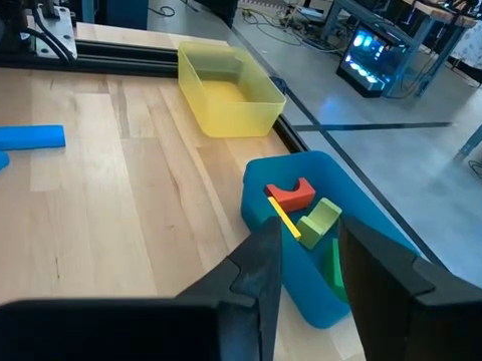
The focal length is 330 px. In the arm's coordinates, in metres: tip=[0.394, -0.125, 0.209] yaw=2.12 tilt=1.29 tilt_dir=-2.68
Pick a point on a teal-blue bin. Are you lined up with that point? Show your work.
Teal-blue bin: pixel (254, 196)
Going straight down, the gripper lands: below the image
Error right in the image ≈ 0.013 m
Error up in the image ≈ 0.195 m
Image right, in the arm's axes = (cos(yaw), sin(yaw)) = (cos(2.12), sin(2.12)) = (-0.522, 0.853)
Image up, in the arm's axes = (-sin(yaw), cos(yaw)) = (-0.853, -0.522)
Move = error right × image right + error up × image up = 0.013 × (-0.522, 0.853) + 0.195 × (-0.853, -0.522) = (-0.173, -0.091) m
Goal = tip + move = (0.394, -0.125) + (-0.173, -0.091) = (0.221, -0.216) m
Distance to move = √((-0.173)² + (-0.091)²) = 0.195 m
Lined up (within 0.02 m)? 0.195 ≥ 0.02, so no
